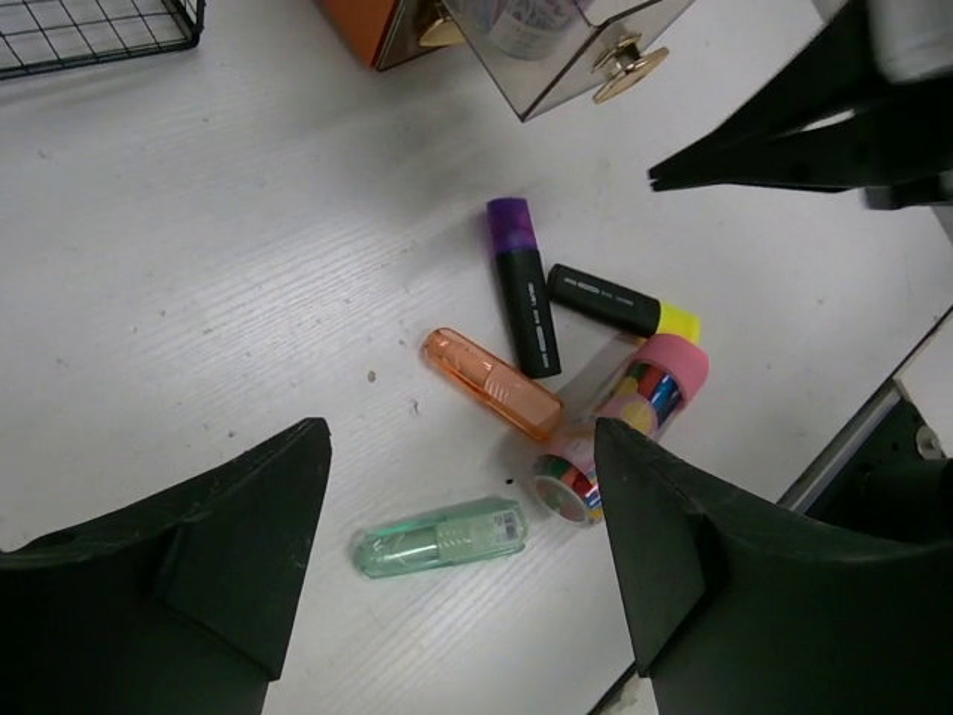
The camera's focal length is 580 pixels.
The longest side of the green highlighter at (481,529) is approximately 86 millimeters.
For the purple highlighter at (511,224), the width is 25 millimeters.
The width across the orange highlighter at (474,368) works out to 24 millimeters.
At full length, the orange highlighter at (474,368) measures close to 84 millimeters.
Edge to edge, the green highlighter at (481,529) spans 26 millimeters.
Physically, the purple highlighter at (511,224) is about 104 millimeters in length.
